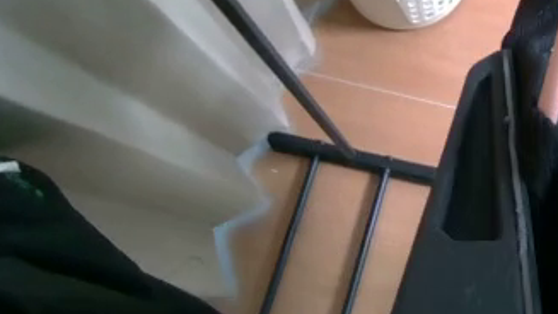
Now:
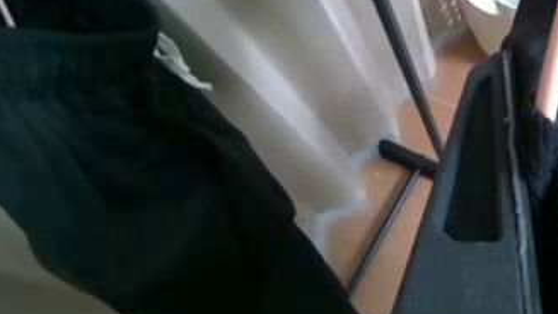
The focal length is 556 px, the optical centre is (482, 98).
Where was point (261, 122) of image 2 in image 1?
[115, 160]
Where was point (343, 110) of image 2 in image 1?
[217, 115]
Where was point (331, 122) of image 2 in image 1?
[206, 131]
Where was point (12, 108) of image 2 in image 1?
out of view
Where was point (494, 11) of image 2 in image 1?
out of view
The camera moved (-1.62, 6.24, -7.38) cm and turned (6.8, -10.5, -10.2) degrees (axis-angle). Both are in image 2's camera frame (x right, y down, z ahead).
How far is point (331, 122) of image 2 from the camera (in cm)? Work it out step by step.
Match in image 1: (206, 131)
Lens distortion: small
Without the rotation = (206, 131) rotated by (-6.8, 10.5, 10.2) degrees = (314, 155)
Shift in y = 155 - 122 = 33 px
Pixels from centre = 155 - 98 = 57 px
Depth = (focal length * move down - pixels from centre * move ahead) / shift = (556 * 6.24 - 57 * (-7.38)) / 33 = (3469.44 - (-420.66)) / 33 = 3890.1 / 33 = 117.9 cm
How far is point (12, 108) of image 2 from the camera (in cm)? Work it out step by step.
Match in image 1: out of view, so can't triangulate
Depth ~ 26.5 cm
